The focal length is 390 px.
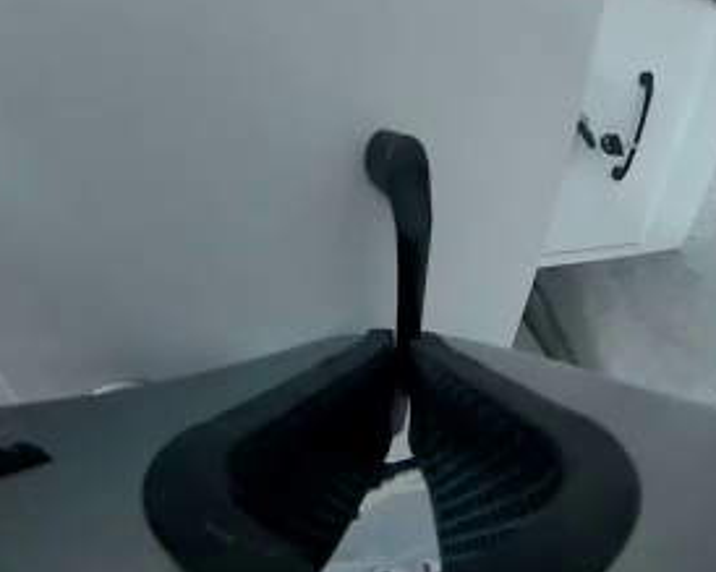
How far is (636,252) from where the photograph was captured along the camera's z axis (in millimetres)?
448

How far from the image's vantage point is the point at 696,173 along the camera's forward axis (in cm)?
37.6

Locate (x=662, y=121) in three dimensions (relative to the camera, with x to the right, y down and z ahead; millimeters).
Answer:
(324, -152, 323)

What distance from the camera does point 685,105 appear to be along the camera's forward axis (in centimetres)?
31.3

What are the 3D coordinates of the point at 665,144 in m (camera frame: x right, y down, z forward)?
(0.340, -0.132, 0.344)

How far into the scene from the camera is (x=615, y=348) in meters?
0.636

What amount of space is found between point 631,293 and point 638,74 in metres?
0.408

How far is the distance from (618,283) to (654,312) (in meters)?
0.090

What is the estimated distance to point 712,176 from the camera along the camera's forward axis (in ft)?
1.254

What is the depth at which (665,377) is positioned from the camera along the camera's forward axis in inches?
20.82

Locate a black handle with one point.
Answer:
(411, 202)

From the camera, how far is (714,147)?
35.2 cm

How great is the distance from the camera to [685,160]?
0.361 meters

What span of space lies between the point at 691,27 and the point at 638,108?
4.09 inches
